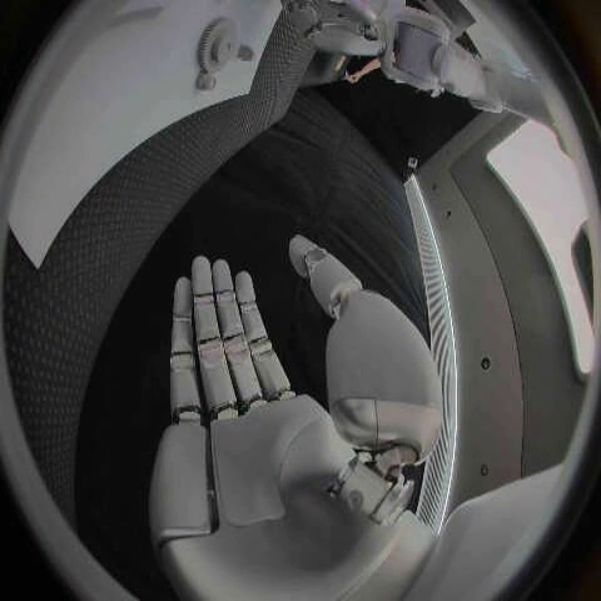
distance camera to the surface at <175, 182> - 211mm.
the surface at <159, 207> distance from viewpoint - 201mm.
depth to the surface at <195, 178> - 267mm.
